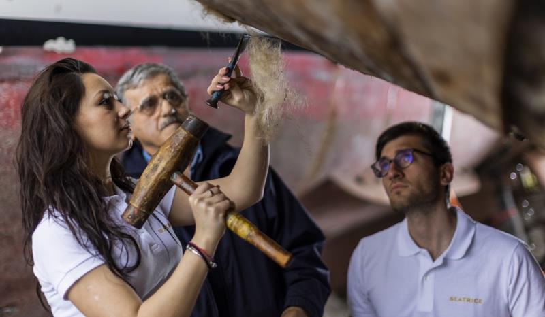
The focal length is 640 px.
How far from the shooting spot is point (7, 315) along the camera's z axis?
7.55ft

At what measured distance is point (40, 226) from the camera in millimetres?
1512

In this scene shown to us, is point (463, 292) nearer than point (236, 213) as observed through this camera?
No

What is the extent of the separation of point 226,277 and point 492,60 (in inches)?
69.4

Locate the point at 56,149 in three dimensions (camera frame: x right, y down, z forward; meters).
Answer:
(-0.53, -0.02, 1.57)

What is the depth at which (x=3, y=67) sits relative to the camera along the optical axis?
7.72 ft

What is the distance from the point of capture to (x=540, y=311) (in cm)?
203

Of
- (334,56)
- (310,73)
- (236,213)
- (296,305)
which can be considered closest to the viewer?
(334,56)

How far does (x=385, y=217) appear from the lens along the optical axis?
15.8 ft

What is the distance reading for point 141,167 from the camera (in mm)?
2457

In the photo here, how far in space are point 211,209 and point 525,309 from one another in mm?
1180

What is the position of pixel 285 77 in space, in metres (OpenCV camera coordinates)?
(0.04, -0.23, 1.78)

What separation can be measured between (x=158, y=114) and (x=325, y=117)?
2218 mm

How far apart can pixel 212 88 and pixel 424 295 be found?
1.05 meters

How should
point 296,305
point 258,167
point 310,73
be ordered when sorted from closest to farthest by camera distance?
point 258,167
point 296,305
point 310,73

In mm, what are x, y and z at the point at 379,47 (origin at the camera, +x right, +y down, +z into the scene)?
(130, -135, 781)

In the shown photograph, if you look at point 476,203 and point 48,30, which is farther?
point 476,203

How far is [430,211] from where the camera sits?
2336 mm

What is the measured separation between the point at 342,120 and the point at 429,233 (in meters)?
2.32

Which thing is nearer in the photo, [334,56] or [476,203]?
[334,56]

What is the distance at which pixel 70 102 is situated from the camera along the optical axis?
1595mm

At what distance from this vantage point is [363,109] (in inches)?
186

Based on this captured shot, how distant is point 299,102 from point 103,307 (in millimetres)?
769
